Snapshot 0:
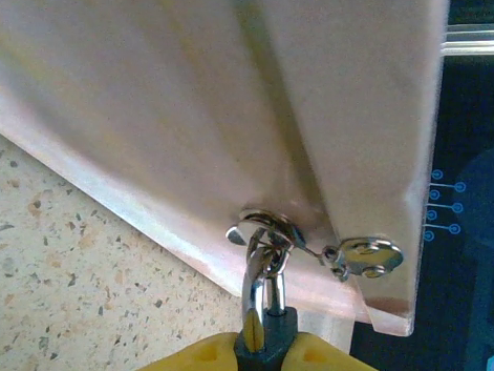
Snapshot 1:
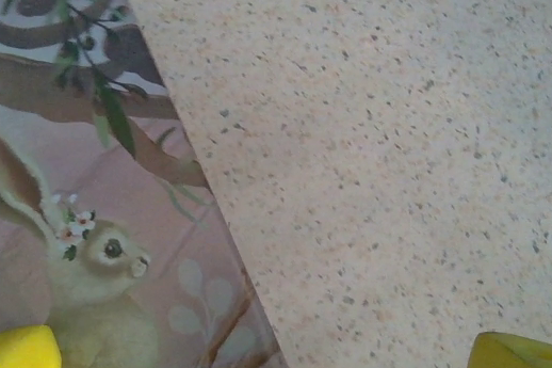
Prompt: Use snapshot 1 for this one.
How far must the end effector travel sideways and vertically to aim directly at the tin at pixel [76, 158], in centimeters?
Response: 4.8cm left, 3.4cm up

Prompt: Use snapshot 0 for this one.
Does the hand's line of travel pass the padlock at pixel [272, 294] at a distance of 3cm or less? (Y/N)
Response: Y

